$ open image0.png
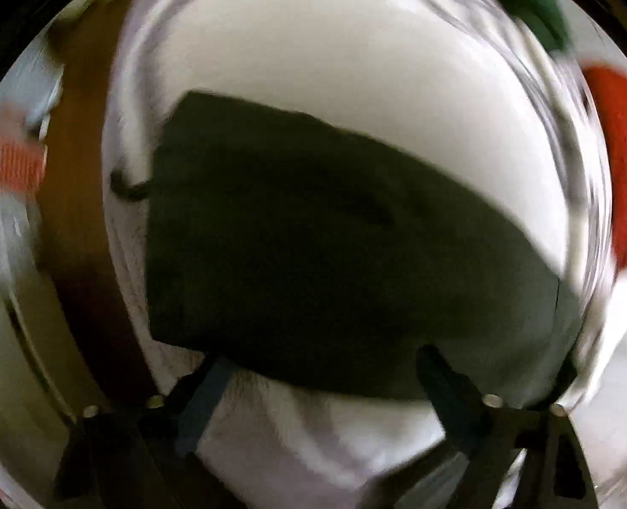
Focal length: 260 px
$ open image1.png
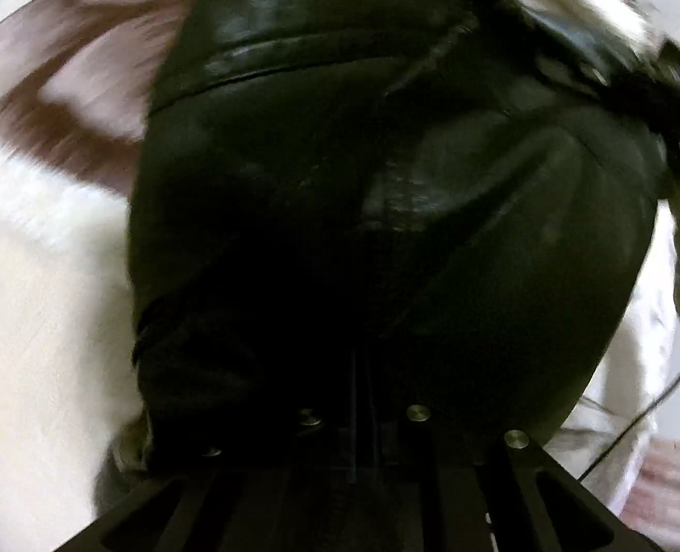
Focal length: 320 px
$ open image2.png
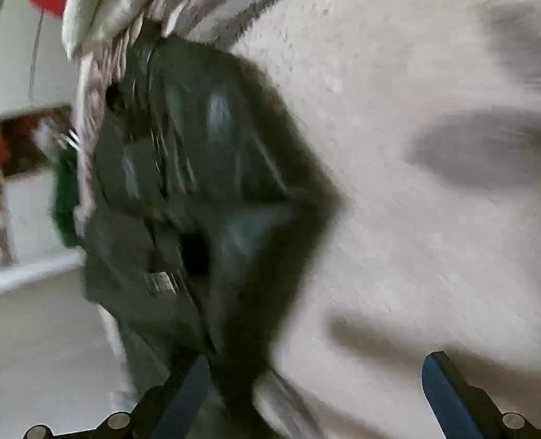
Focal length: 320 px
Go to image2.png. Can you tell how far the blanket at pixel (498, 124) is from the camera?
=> 8.4 cm
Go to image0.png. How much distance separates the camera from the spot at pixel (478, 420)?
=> 5.6 cm
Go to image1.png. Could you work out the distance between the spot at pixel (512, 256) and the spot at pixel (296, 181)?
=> 10.3 cm
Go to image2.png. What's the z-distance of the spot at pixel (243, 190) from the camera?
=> 16.5 cm
